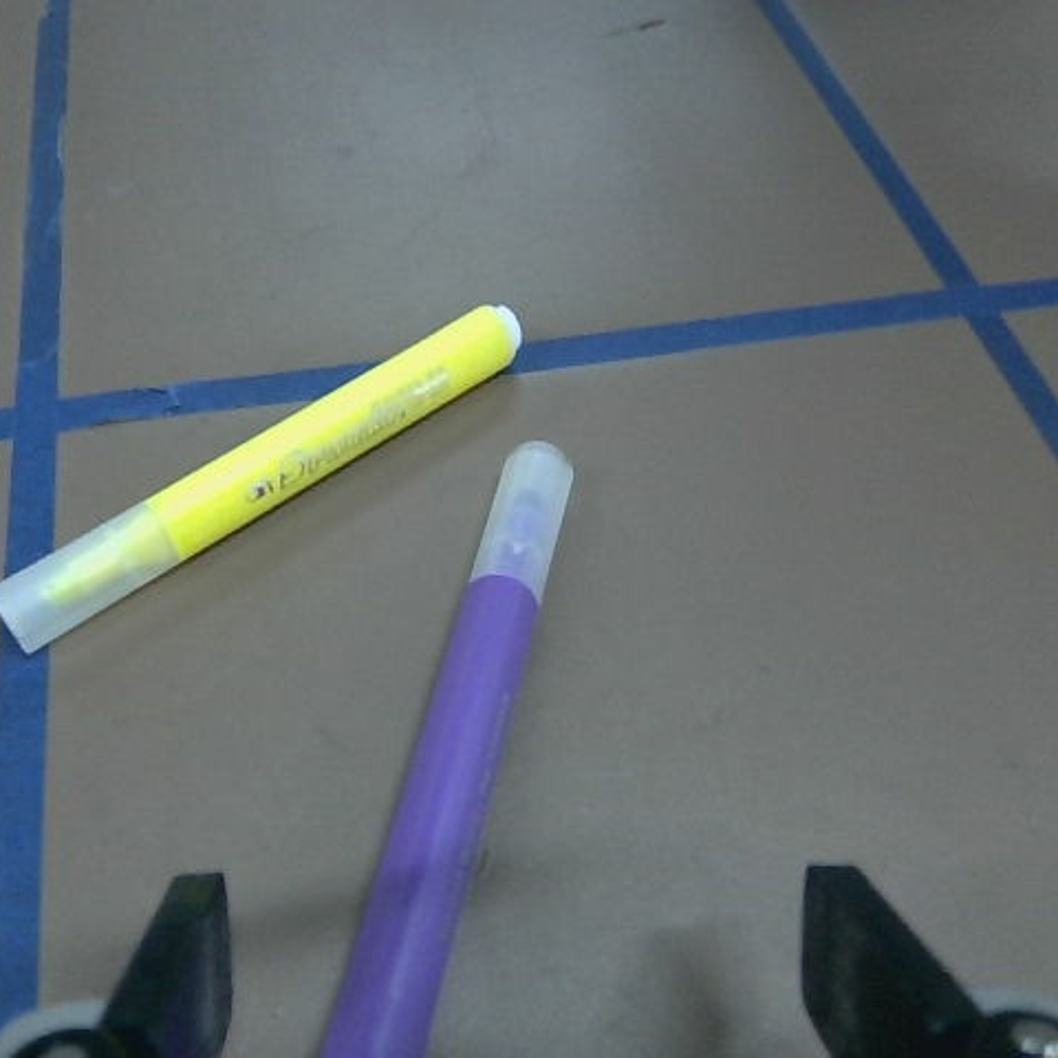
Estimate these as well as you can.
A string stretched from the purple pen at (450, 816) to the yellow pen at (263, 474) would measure 8 cm.
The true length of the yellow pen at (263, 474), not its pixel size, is 13 cm.
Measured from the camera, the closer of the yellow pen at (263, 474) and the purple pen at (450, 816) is the purple pen.
